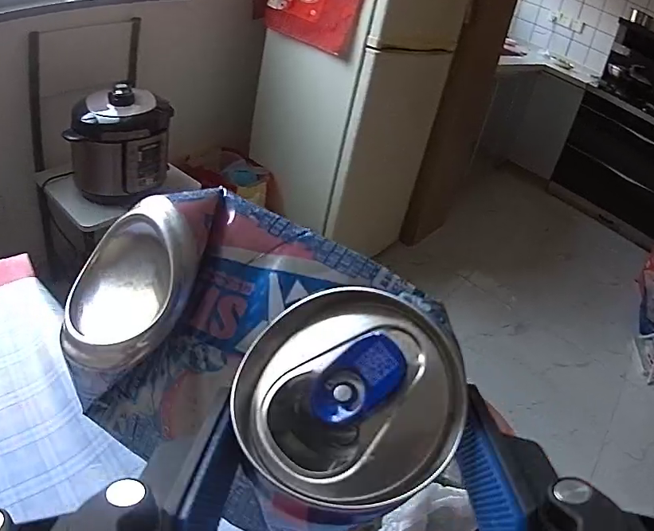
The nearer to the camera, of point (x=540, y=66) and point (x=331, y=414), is point (x=331, y=414).
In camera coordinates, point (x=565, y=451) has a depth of 1.34 m.
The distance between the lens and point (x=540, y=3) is 2.98 m.
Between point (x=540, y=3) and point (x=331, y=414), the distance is 3.81 m.
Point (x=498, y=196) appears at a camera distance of 2.77 m.
